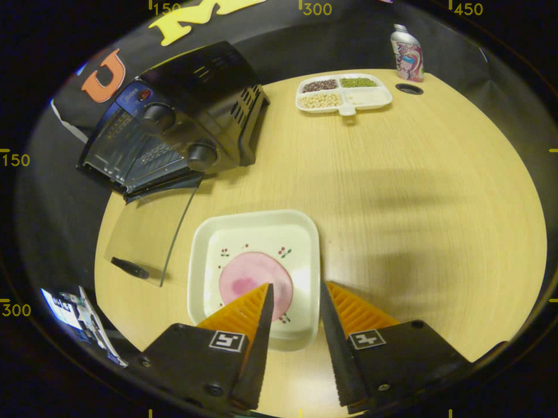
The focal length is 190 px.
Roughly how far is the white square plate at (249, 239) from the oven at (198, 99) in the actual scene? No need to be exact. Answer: ~18 centimetres
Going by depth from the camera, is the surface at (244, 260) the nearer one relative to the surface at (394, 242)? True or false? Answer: False
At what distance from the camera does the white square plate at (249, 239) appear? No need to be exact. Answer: It's 20 centimetres away.
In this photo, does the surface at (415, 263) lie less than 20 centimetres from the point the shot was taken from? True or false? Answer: True
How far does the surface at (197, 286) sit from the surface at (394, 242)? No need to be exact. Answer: Roughly 22 centimetres in a straight line.
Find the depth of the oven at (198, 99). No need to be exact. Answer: Maybe 15 centimetres.
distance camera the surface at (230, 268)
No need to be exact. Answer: The depth is 19 centimetres.
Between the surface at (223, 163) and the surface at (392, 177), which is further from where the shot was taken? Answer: The surface at (223, 163) is further.
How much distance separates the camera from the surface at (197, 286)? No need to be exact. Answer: It's 19 centimetres away.
